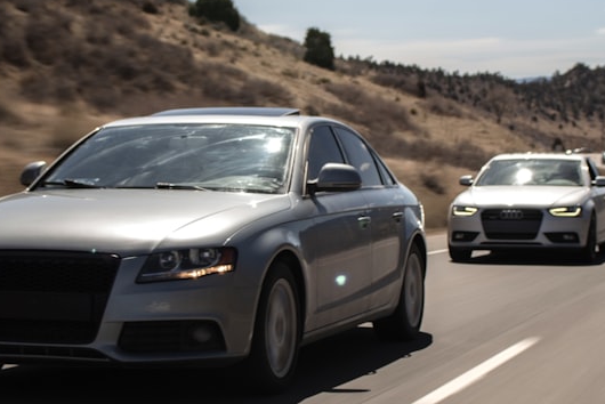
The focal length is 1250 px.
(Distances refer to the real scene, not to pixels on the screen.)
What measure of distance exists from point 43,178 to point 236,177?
4.24 feet

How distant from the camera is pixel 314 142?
8.49 m

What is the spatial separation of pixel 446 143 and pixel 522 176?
41082mm

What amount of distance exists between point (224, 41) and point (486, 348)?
200ft

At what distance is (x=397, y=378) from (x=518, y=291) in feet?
19.6

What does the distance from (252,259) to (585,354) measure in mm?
3465

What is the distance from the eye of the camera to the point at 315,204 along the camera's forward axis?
7.88 meters

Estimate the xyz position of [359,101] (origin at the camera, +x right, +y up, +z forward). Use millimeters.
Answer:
(3083, 5504, 68330)

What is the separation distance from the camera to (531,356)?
9.02 metres

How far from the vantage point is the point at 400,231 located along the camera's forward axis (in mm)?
9473

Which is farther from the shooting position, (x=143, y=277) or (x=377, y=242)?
(x=377, y=242)

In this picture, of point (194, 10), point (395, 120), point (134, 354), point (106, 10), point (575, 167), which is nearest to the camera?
point (134, 354)

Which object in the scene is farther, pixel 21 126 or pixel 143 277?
pixel 21 126

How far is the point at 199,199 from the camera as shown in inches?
285

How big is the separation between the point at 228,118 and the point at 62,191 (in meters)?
1.37

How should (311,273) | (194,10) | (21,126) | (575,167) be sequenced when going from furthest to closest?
(194,10)
(21,126)
(575,167)
(311,273)

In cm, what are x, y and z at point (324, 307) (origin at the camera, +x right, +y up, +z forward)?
(14, -66, 785)

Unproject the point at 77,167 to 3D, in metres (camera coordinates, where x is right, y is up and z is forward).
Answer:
(-1.45, 0.22, 8.11)

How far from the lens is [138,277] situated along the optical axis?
252 inches

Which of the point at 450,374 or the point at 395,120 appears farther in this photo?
the point at 395,120

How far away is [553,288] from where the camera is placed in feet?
46.6

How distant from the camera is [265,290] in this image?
6.95 metres

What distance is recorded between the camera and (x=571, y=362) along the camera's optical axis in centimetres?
879
